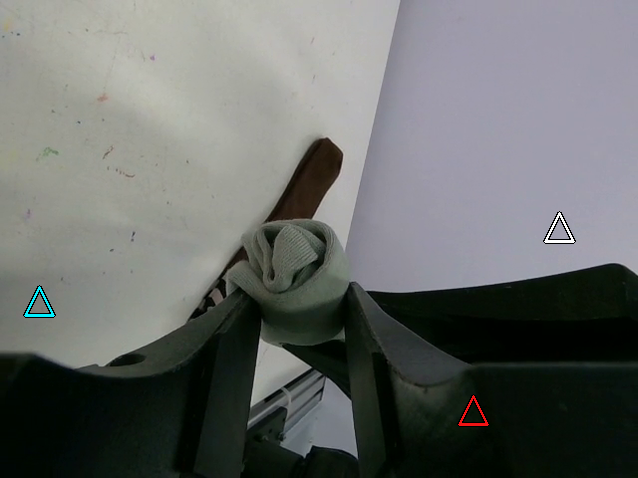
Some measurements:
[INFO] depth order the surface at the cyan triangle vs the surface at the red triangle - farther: The surface at the cyan triangle.
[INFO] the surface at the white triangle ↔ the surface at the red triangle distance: 0.671 m.
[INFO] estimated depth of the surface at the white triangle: 0.598 m.
